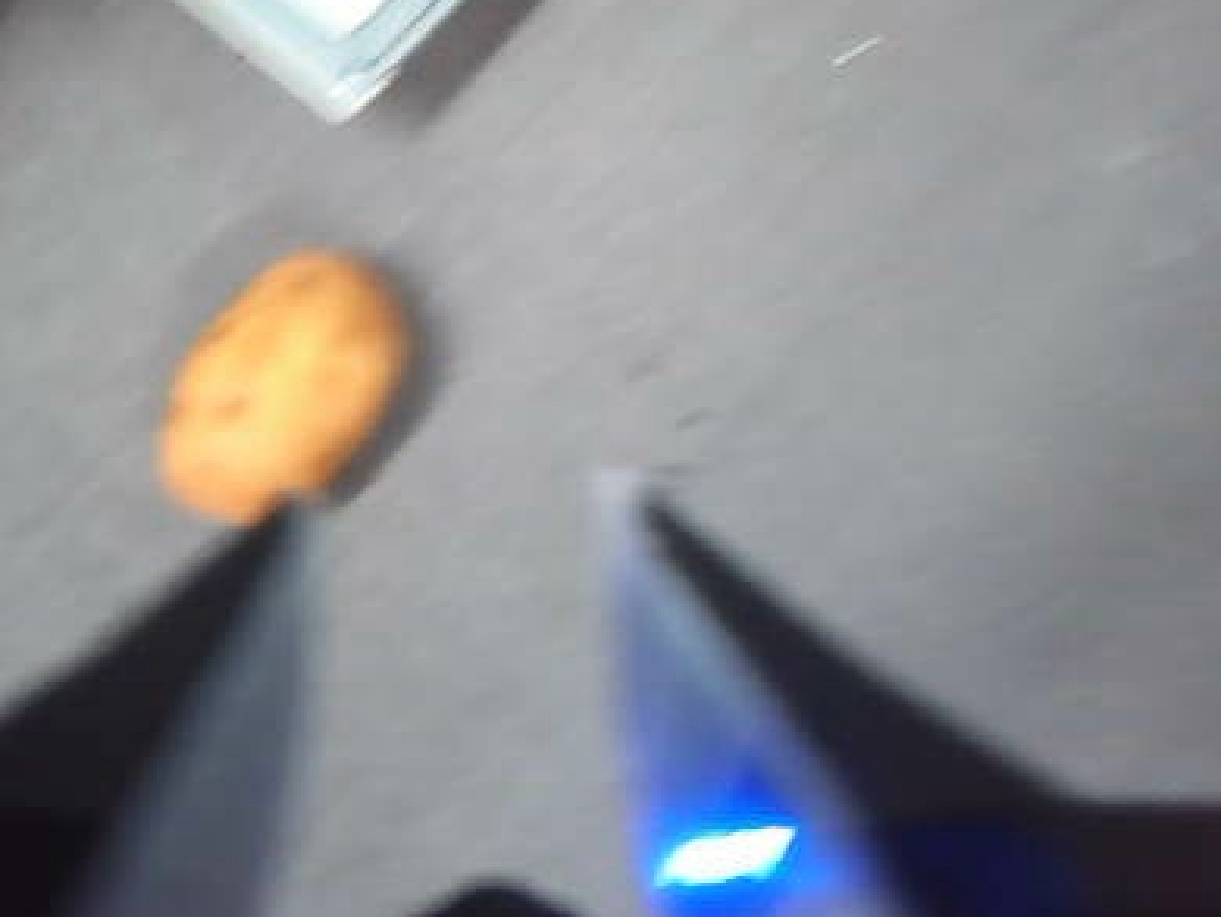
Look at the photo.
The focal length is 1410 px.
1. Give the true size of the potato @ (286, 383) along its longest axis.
Around 9.4 cm, longest side.
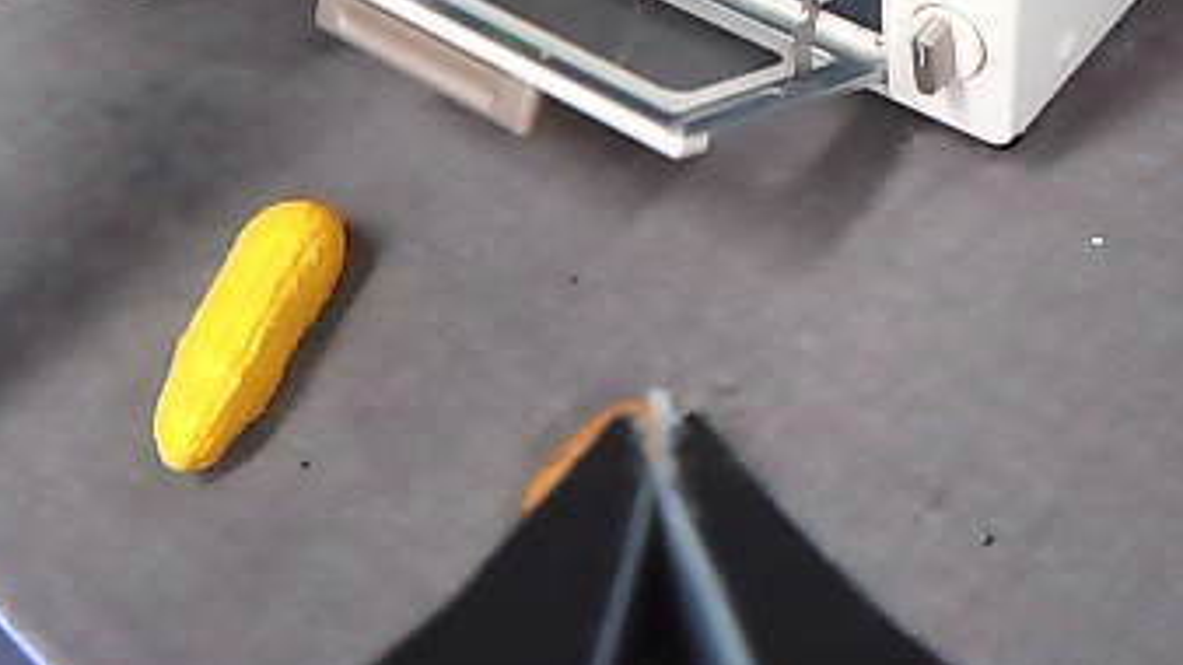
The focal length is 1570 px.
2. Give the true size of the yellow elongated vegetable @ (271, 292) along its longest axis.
Around 12.8 cm, longest side.
